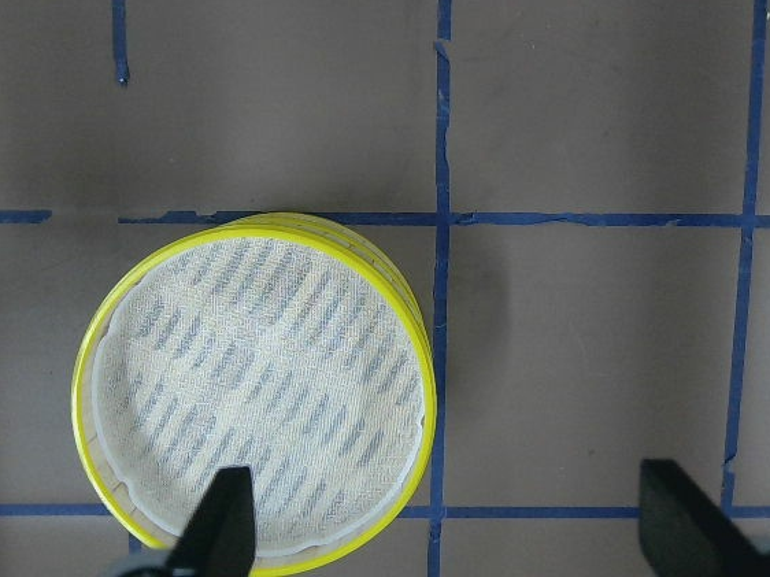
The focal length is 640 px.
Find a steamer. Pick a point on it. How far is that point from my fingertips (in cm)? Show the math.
Where the fingertips would meet: at (441, 479), depth ≈ 16.0 cm
Steamer: at (255, 400), depth ≈ 42.1 cm
Forward = object depth - fingertip depth = 42.1 - 16.0 = 26.1 cm
Right of the fingertips ≈ -10.3 cm
Down from the fingertips ≈ 4.2 cm
Total distance = sqrt(forward^2 + right^2 + down^2) = sqrt(26.1^2 + (-10.3)^2 + 4.2^2) = 28.4 cm
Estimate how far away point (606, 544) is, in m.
0.523
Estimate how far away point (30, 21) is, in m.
0.468
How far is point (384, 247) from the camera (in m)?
0.492
